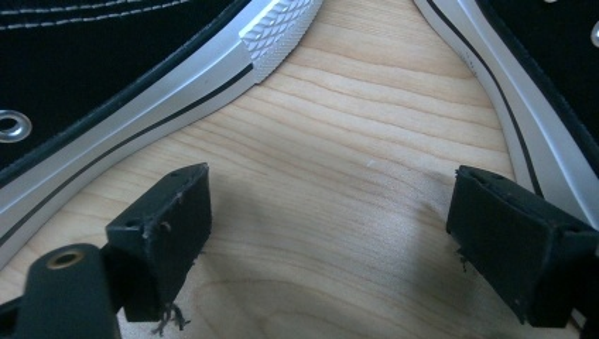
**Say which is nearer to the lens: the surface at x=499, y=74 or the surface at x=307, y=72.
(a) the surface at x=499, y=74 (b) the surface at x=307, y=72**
(a)

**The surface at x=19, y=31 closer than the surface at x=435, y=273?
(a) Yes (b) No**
(a)

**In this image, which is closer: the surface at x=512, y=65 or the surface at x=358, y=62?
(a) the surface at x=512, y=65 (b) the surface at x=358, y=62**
(a)

